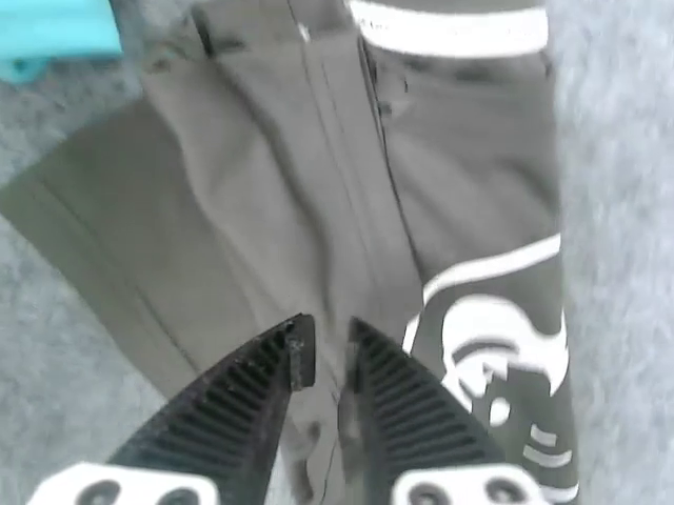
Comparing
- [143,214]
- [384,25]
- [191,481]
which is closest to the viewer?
[191,481]

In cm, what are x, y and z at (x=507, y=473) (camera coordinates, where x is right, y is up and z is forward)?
(2.5, -3.5, 7.5)

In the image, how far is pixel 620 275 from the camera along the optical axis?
20.1 cm

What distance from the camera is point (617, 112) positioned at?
18.0 centimetres

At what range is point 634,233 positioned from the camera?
19.5 cm

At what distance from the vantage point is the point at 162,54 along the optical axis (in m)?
0.16

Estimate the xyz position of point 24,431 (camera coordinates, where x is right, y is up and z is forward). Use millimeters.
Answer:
(-141, -78, 207)

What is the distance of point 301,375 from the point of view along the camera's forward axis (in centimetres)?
12.1

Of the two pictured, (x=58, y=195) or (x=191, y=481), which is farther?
(x=58, y=195)

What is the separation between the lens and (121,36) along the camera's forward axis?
0.530ft

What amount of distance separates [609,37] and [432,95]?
0.07 m

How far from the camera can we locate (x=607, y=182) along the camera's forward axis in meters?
0.19

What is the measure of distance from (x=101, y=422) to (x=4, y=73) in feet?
0.47

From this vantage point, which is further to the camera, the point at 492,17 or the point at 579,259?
the point at 579,259

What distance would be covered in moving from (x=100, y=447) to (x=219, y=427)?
159mm

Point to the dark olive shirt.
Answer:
[263,210]

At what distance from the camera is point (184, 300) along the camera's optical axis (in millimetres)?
193

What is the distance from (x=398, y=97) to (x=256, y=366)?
102 mm
